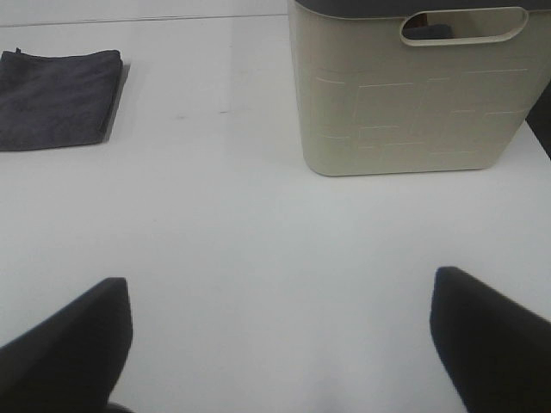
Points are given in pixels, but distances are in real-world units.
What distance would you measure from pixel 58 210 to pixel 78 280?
94mm

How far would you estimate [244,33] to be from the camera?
66.3cm

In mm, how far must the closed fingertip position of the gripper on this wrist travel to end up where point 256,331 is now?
256

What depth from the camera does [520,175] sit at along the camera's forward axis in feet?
1.521

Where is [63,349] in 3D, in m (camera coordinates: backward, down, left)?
(-0.085, 0.031, 0.042)

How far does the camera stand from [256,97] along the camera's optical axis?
0.561m

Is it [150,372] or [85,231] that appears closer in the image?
[150,372]

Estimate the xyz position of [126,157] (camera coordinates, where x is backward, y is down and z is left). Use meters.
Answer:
(-0.498, -0.040, 0.171)

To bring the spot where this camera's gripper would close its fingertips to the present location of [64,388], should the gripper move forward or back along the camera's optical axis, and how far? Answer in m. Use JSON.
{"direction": "back", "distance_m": 0.035}

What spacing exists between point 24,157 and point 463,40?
47.2cm

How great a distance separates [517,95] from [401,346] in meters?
0.236

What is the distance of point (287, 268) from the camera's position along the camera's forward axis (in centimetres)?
39.8

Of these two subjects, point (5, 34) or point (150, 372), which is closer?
point (150, 372)

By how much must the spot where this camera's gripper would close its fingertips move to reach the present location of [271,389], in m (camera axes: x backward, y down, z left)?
(-0.212, 0.120, 0.003)

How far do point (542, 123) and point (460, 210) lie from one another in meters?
0.184

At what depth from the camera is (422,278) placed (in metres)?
0.388

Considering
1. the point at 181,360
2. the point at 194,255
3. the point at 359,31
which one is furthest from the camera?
the point at 194,255

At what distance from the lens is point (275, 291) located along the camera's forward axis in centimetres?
38.4

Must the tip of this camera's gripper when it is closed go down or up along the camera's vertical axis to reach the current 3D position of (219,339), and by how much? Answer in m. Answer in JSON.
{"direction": "down", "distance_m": 0.091}

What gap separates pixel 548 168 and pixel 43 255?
52.6cm

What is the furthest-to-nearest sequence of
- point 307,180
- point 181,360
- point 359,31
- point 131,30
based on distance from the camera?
point 131,30 > point 307,180 > point 181,360 > point 359,31

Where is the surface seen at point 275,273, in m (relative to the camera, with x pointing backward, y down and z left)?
(-0.396, 0.075, 0.000)

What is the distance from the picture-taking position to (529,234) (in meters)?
0.415

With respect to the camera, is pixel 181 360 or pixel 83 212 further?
pixel 83 212

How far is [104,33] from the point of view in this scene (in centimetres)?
67.5

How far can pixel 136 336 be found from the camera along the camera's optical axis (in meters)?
0.361

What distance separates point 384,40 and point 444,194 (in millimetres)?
196
